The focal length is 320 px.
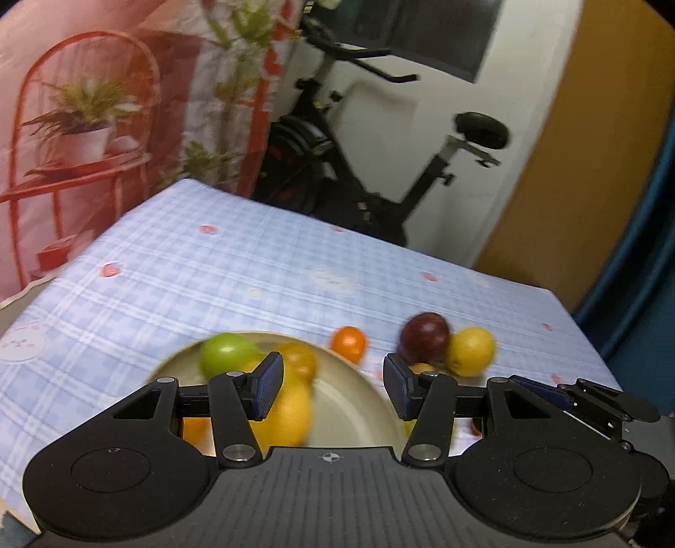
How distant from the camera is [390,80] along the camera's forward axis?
109.0cm

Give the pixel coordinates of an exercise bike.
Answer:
[340, 160]

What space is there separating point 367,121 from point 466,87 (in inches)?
18.71

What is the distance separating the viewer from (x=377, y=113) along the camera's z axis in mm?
1246

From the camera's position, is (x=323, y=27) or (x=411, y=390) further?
(x=323, y=27)

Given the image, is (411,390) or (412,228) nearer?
(411,390)

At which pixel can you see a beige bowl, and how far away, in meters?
(350, 405), 0.248 meters

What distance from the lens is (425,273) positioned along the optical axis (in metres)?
0.510

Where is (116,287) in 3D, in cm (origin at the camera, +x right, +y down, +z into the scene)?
(-22.6, 0.2, 27.6)

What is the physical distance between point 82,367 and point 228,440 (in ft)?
0.740

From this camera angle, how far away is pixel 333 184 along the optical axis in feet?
3.880

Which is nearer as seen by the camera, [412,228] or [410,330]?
[410,330]

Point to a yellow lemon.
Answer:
[289, 417]

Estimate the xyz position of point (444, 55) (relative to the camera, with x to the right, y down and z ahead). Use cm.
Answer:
(50.4, -103.1, 108.4)

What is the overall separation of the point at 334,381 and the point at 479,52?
4.797 feet

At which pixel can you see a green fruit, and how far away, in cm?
(226, 354), 20.8 cm

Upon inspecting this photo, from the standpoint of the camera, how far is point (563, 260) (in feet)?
2.075

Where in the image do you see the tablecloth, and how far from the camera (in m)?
[253, 270], 0.376 m

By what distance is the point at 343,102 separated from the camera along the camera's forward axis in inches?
50.54

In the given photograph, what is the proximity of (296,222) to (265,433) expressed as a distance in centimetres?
39.4

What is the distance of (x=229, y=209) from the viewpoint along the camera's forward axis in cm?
48.8

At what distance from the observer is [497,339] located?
1.353 ft
